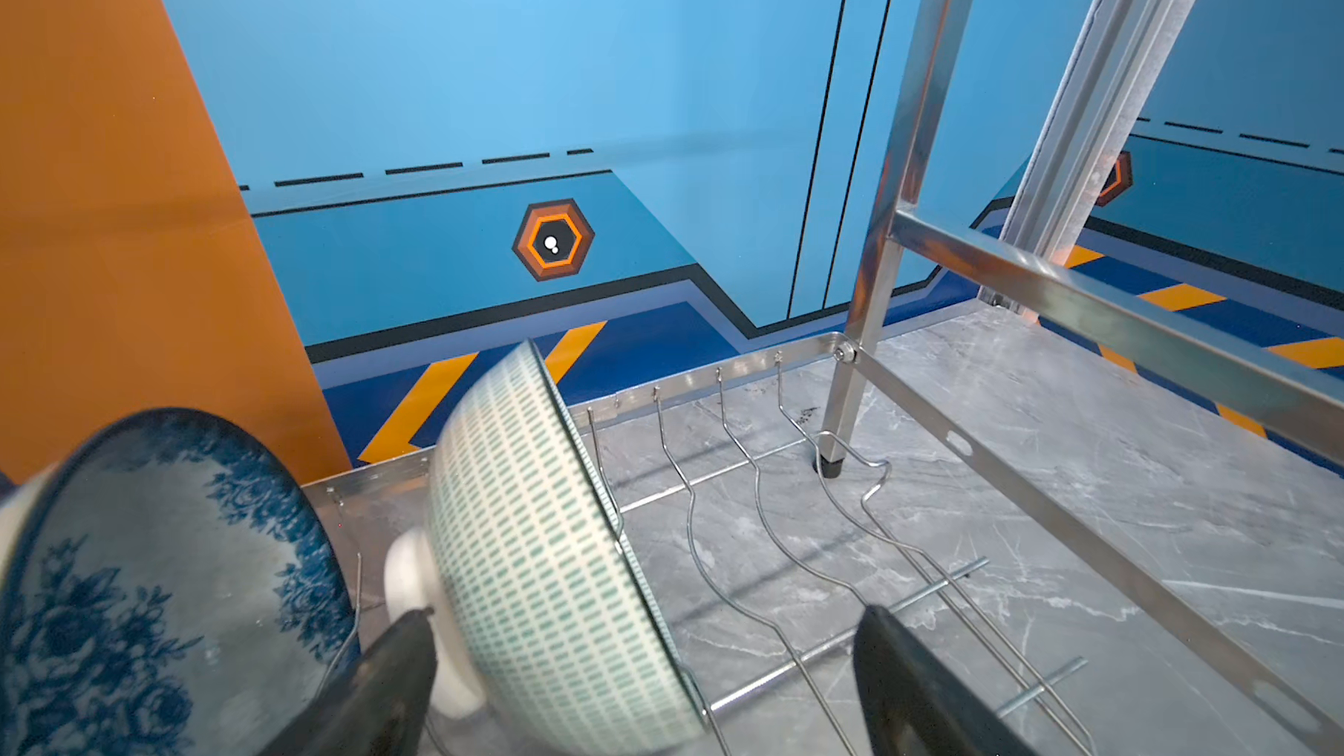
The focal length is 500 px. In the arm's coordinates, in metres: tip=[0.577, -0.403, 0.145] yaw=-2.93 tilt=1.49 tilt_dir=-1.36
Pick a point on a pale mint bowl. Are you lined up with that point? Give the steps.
Pale mint bowl: at (552, 569)
Spot straight below the gripper: (647, 660)
Offset right in the image ≈ -0.019 m
Offset up in the image ≈ 0.010 m
Image right, in the arm's axes = (cos(yaw), sin(yaw)) = (cos(-2.93), sin(-2.93)) = (-0.978, -0.210)
Image up, in the arm's axes = (-sin(yaw), cos(yaw)) = (0.210, -0.978)
Move = offset right × image right + offset up × image up = -0.019 × (-0.978, -0.210) + 0.010 × (0.210, -0.978) = (0.021, -0.006) m
Goal = tip + move = (0.577, -0.403) + (0.021, -0.006) = (0.598, -0.409) m
Length of the move = √(0.021² + (-0.006)²) = 0.022 m
Lined up (within 0.02 m)? 0.022 ≥ 0.02, so no
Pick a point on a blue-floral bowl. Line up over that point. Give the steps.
Blue-floral bowl: at (143, 607)
Spot straight below the gripper: (647, 660)
Offset right in the image ≈ -0.140 m
Offset up in the image ≈ 0.029 m
Image right, in the arm's axes = (cos(yaw), sin(yaw)) = (cos(-2.93), sin(-2.93)) = (-0.978, -0.210)
Image up, in the arm's axes = (-sin(yaw), cos(yaw)) = (0.210, -0.978)
Move = offset right × image right + offset up × image up = -0.140 × (-0.978, -0.210) + 0.029 × (0.210, -0.978) = (0.143, 0.001) m
Goal = tip + move = (0.577, -0.403) + (0.143, 0.001) = (0.720, -0.402) m
Length of the move = √(0.143² + 0.001²) = 0.143 m
Lined up to begin with (within 0.02 m)? 0.143 ≥ 0.02, so no
